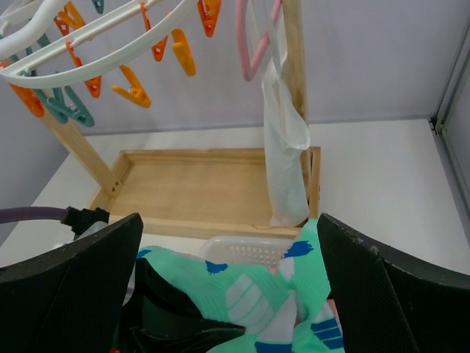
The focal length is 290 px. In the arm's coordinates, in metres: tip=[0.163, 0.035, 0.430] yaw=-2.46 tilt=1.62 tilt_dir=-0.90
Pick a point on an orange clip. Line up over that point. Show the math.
Orange clip: pixel (136, 95)
Spot straight below the gripper: (269, 315)
Offset right in the image ~ -0.131 m
Offset up in the image ~ 0.236 m
Image right, in the arm's axes = (cos(yaw), sin(yaw)) = (cos(-2.46), sin(-2.46)) = (-0.777, -0.630)
Image up, in the arm's axes = (-sin(yaw), cos(yaw)) = (0.630, -0.777)
Move = offset right * image right + offset up * image up = -0.131 * (-0.777, -0.630) + 0.236 * (0.630, -0.777) = (0.250, -0.101) m
Target = tip + move = (0.163, 0.035) + (0.250, -0.101) = (0.413, -0.066) m
Distance to move = sqrt(0.250**2 + (-0.101)**2) = 0.270 m
Lined up already (within 0.02 m)? 0.270 >= 0.02, so no
